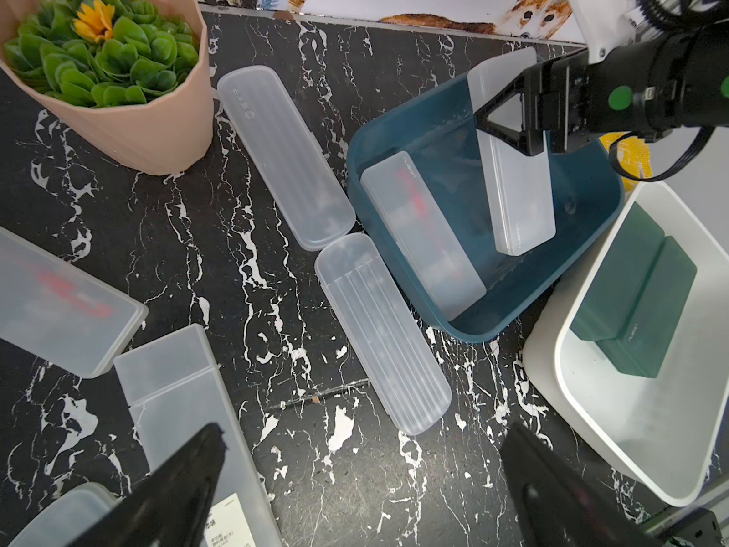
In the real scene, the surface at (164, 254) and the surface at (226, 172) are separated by 0.104 m, point to point.
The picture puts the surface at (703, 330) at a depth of 0.455 m.
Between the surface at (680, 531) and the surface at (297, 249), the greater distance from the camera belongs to the surface at (680, 531).
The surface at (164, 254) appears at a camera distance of 0.310 m.
